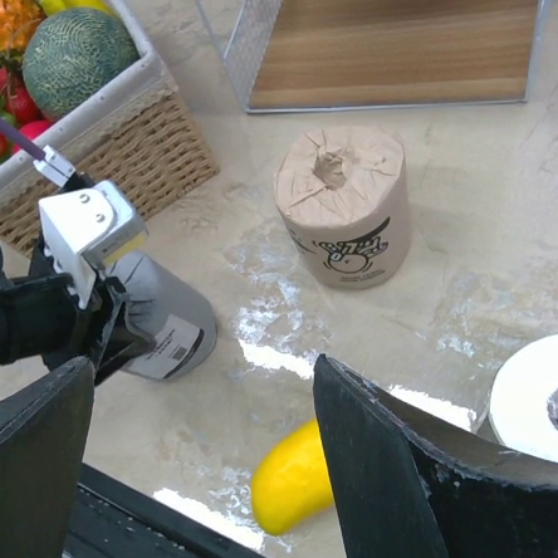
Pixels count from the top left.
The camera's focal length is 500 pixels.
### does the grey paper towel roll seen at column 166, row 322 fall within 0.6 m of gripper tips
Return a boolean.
true

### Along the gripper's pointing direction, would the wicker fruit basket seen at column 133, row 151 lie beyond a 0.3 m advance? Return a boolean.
true

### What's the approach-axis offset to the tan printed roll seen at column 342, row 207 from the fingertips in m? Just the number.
0.224

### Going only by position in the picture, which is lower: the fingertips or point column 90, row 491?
point column 90, row 491

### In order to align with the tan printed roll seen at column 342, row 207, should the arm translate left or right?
right

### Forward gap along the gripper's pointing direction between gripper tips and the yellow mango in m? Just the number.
0.063

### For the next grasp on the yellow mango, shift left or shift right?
right

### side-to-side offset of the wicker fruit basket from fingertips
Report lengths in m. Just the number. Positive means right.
-0.075

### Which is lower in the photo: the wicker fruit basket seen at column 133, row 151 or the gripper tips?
the gripper tips

